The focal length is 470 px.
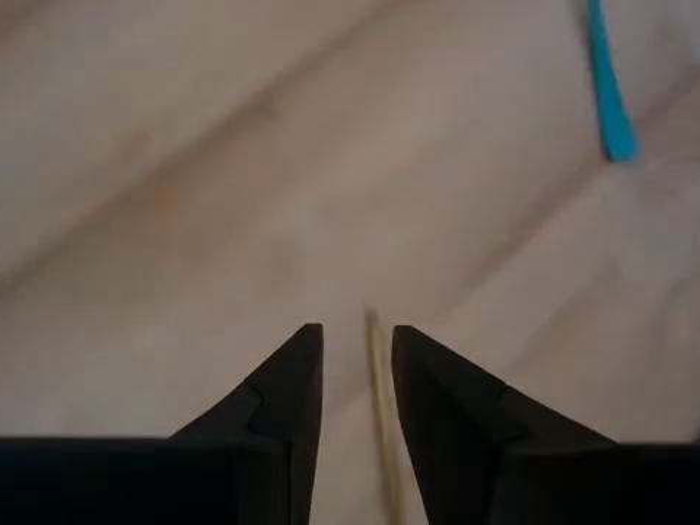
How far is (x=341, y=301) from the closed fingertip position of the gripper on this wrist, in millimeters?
115

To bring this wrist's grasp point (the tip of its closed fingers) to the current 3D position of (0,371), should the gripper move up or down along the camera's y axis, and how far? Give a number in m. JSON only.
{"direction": "down", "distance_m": 0.022}

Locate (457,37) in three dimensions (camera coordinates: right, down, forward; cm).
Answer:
(5.1, -10.9, 23.1)

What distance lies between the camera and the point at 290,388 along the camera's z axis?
71mm

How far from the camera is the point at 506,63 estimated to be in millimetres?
243

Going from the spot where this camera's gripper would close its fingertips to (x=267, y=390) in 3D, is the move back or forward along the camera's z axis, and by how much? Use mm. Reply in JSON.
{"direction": "back", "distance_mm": 39}

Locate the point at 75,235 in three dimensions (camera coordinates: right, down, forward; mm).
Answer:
(-108, -11, 178)

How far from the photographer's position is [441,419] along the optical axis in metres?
0.076

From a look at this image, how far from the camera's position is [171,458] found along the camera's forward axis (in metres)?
0.033

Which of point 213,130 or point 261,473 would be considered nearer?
point 261,473

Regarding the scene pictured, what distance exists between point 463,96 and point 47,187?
0.623ft

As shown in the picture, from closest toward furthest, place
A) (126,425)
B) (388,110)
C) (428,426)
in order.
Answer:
(428,426) → (126,425) → (388,110)

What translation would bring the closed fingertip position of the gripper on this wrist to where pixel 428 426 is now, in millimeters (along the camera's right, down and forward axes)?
(10, 8, -28)

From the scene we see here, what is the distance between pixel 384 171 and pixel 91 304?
14.1cm

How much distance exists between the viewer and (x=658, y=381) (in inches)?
12.33

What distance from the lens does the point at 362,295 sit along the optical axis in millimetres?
228

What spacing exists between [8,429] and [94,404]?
0.032 m

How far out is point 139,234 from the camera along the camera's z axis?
18.7 cm

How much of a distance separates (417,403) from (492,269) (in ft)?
0.594

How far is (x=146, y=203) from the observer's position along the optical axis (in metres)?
0.187

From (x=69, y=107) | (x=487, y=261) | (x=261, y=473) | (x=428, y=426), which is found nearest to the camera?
(x=261, y=473)

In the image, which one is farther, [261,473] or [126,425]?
[126,425]

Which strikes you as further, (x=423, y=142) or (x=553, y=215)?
(x=553, y=215)

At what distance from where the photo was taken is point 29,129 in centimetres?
16.9

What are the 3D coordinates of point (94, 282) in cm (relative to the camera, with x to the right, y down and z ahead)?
(-10.3, 0.8, 18.3)

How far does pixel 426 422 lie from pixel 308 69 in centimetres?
17.0

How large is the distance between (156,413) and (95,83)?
13.7 centimetres
